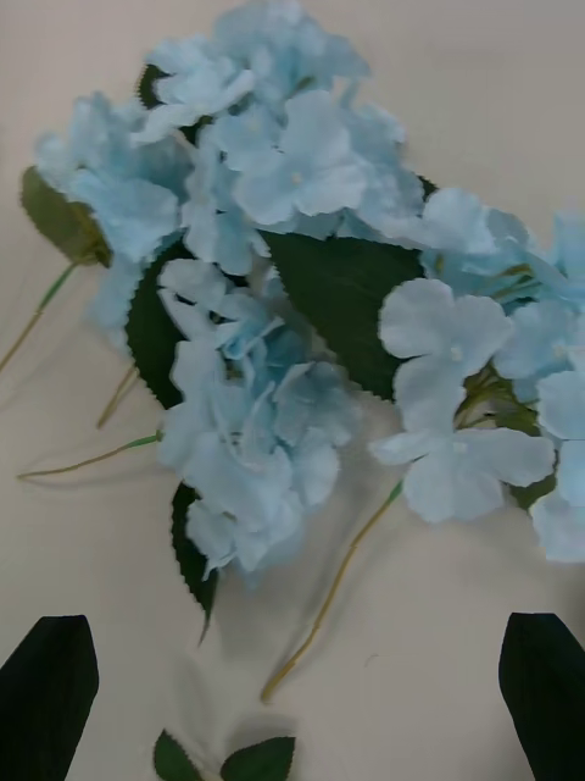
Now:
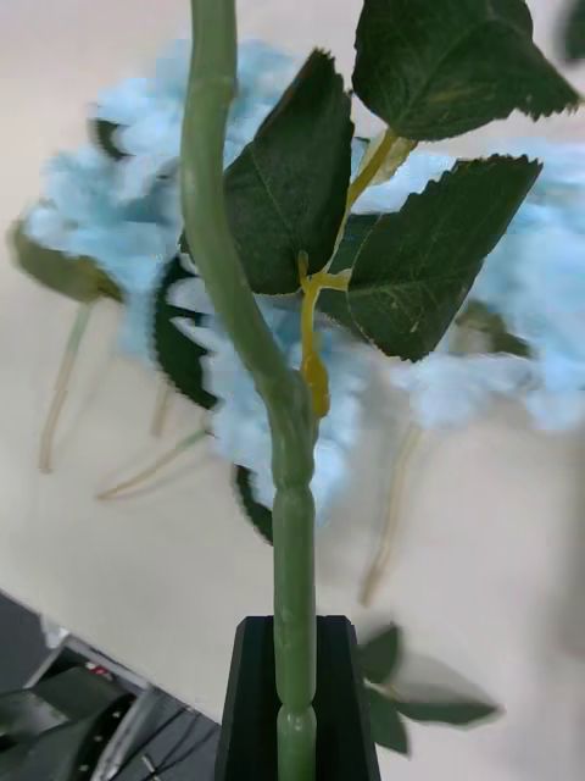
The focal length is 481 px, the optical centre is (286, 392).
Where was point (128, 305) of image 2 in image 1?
[112, 270]
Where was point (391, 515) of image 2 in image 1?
[332, 602]
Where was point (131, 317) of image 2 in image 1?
[111, 284]
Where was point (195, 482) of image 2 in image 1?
[126, 494]
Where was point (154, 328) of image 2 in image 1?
[130, 304]
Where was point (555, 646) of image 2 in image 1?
out of view
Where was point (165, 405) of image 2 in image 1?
[121, 398]
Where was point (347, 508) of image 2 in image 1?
[285, 577]
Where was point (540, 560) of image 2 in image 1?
[490, 713]
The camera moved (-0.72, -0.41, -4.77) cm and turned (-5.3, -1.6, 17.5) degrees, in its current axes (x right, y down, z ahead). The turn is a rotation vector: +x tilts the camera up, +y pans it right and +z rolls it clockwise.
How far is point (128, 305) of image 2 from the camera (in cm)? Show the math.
Match in image 1: (112, 270)
Lens distortion: small
Without the rotation = (112, 270) rotated by (5.3, 1.6, -17.5) degrees = (87, 281)
Shift in x = 87 - 128 = -41 px
Pixels from centre = 87 - 286 = -199 px
Depth = (focal length · move right - pixels from centre · move ahead) / shift = (481 · (-0.72) - (-199) · (-4.77)) / (-41) = (-346.32 - 949.23) / (-41) = -1295.55 / (-41) = 31.6 cm
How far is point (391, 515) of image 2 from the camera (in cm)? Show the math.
Match in image 1: (332, 602)
Lens distortion: small
Without the rotation = (332, 602) rotated by (5.3, 1.6, -17.5) degrees = (396, 528)
Shift in y = 528 - 515 = 13 px
Pixels from centre = 528 - 392 = 136 px
Depth = (focal length · move down - pixels from centre · move ahead) / shift = (481 · (-0.41) - 136 · (-4.77)) / 13 = (-197.21 - (-648.72)) / 13 = 451.51 / 13 = 34.7 cm
